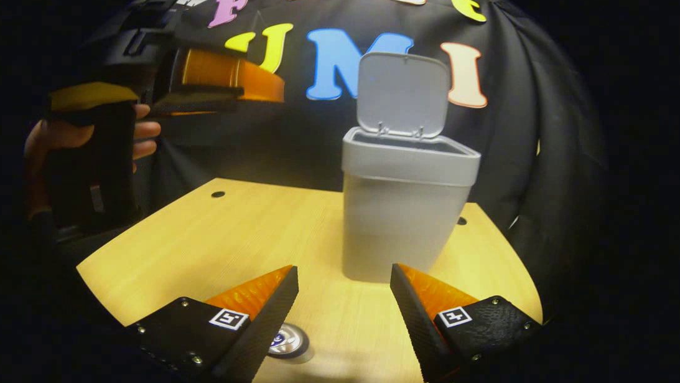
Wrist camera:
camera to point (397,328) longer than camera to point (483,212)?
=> Nope.
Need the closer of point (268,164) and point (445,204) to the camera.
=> Checking point (268,164) against point (445,204), the one with less depth is point (445,204).
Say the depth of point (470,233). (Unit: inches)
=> The depth of point (470,233) is 19.6 inches.
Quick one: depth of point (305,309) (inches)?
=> The estimated depth of point (305,309) from the camera is 10.8 inches.
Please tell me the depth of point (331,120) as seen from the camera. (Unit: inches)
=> The image puts point (331,120) at a depth of 23.1 inches.
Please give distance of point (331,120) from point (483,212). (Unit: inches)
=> Point (483,212) lies at a distance from point (331,120) of about 26.5 inches.
